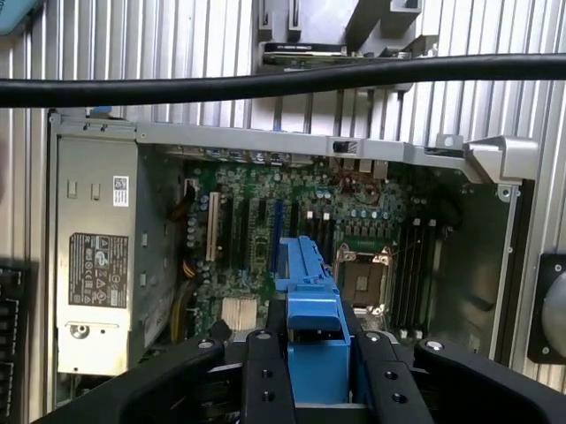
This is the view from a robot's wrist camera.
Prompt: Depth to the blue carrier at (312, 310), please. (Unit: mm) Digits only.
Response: 117

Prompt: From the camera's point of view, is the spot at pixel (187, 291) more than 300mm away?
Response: yes

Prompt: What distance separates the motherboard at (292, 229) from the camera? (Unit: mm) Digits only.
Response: 444

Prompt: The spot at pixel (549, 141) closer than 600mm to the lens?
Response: yes

